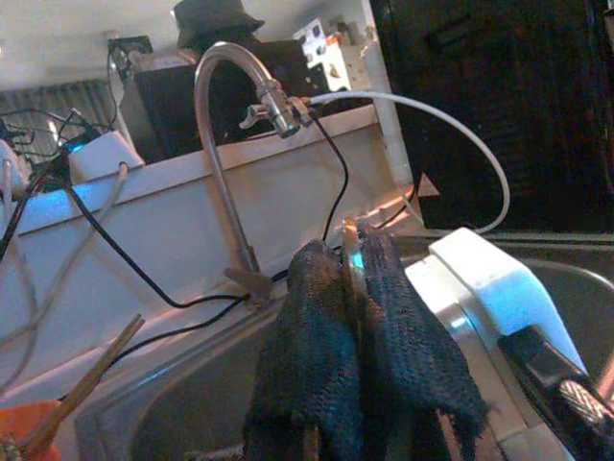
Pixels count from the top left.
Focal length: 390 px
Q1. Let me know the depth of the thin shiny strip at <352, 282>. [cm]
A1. 7.4 cm.

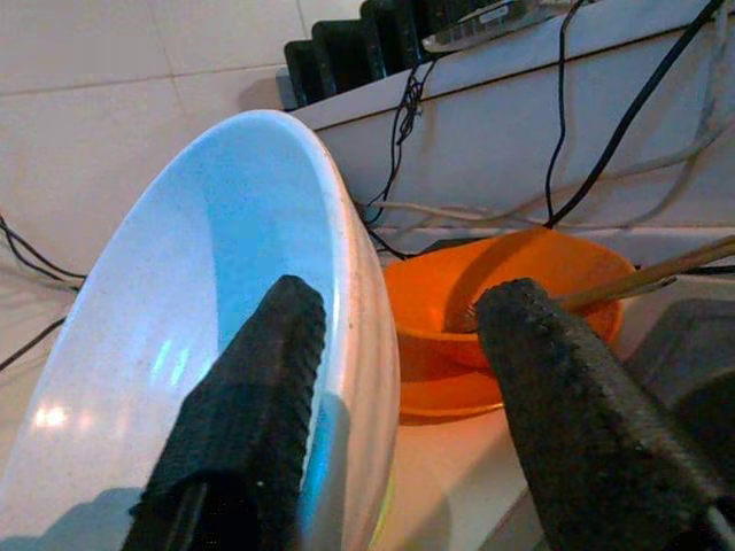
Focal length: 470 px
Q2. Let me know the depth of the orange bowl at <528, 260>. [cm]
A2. 40.0 cm.

